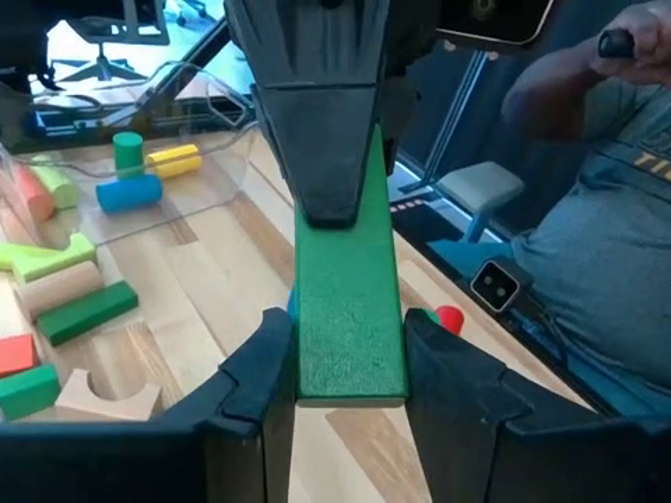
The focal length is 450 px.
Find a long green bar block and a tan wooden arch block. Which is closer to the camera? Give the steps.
Long green bar block: at (352, 376), depth ≈ 9.3 cm
Tan wooden arch block: at (80, 405), depth ≈ 29.0 cm
Compare the depths: 9.3 < 29.0
Closer to the camera: long green bar block
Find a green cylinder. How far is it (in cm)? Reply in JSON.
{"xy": [126, 140], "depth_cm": 48.1}
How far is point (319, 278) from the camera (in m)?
0.10
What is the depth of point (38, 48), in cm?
46.6
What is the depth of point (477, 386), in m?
0.07
